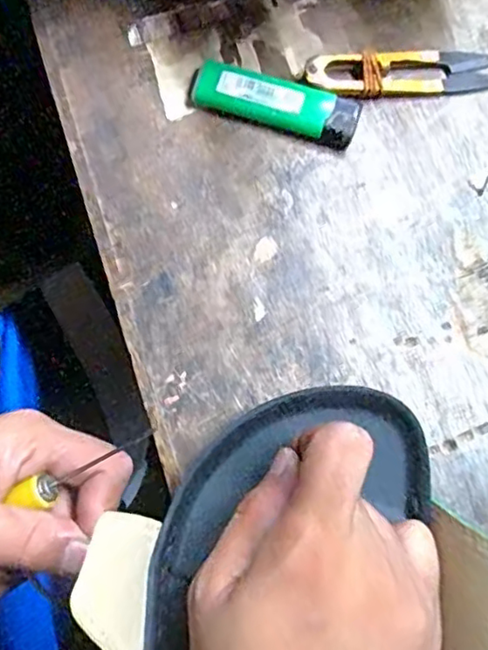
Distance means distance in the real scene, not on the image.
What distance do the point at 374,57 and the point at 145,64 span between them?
0.12 m

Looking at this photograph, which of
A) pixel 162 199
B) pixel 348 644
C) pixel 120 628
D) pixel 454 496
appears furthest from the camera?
pixel 162 199

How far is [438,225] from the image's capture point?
296 millimetres

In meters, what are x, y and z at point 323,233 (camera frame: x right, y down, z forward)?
(0.038, -0.044, 0.293)

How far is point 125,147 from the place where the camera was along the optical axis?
0.30 metres

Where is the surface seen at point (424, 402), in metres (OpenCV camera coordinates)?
(0.081, 0.035, 0.277)

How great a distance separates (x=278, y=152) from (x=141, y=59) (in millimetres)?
87

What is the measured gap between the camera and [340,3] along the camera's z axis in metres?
0.32

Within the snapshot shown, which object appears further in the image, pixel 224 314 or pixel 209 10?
pixel 209 10

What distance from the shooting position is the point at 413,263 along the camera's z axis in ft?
0.96

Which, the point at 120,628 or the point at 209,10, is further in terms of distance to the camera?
the point at 209,10

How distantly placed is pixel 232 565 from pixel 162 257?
14.2 centimetres

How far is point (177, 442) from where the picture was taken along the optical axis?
271 mm

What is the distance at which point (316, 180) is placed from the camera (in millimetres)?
299

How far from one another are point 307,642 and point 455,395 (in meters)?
0.13

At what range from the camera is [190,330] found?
0.28 metres

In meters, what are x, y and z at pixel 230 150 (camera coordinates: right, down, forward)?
(-0.007, -0.087, 0.303)

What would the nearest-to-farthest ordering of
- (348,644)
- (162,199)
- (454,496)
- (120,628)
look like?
(348,644)
(120,628)
(454,496)
(162,199)

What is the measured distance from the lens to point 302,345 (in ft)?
0.93

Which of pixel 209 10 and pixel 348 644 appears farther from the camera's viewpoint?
pixel 209 10

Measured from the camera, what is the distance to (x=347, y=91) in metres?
0.30

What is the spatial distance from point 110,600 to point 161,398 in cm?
9.0

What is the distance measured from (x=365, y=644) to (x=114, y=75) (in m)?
0.28
